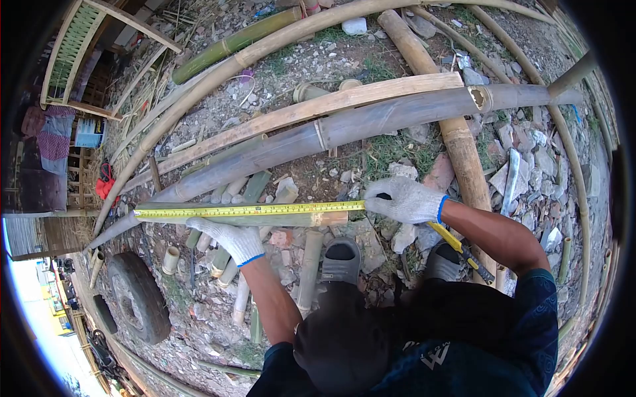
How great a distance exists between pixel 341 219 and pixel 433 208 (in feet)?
0.569

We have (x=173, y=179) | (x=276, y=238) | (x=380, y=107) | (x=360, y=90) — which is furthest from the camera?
(x=173, y=179)

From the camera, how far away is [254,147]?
0.466 m

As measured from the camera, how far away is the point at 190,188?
20.51 inches

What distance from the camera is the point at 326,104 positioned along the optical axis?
496 millimetres

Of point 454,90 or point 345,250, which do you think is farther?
point 345,250

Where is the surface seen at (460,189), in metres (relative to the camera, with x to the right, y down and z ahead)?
(0.401, -0.017, 0.460)

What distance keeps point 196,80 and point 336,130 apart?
74.0 centimetres

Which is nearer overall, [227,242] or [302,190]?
[227,242]

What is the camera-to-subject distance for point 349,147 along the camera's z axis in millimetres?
581

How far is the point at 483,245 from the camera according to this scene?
0.819ft

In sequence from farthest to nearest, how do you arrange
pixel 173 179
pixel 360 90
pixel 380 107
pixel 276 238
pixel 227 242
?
pixel 173 179, pixel 276 238, pixel 360 90, pixel 380 107, pixel 227 242

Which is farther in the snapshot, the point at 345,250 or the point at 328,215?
the point at 345,250

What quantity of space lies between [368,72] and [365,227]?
48.0 cm

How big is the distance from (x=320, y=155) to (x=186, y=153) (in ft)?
1.679

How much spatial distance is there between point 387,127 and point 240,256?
1.328ft

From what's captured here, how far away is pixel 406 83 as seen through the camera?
1.364 feet

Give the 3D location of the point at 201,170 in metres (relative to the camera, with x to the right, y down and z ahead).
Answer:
(-0.318, -0.069, 0.504)

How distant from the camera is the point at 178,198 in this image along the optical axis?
1.771 ft

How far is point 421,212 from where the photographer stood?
0.295 m

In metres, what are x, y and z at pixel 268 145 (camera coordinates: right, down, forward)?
(-0.110, -0.119, 0.462)

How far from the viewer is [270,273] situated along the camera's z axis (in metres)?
0.370

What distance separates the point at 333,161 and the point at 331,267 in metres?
0.296
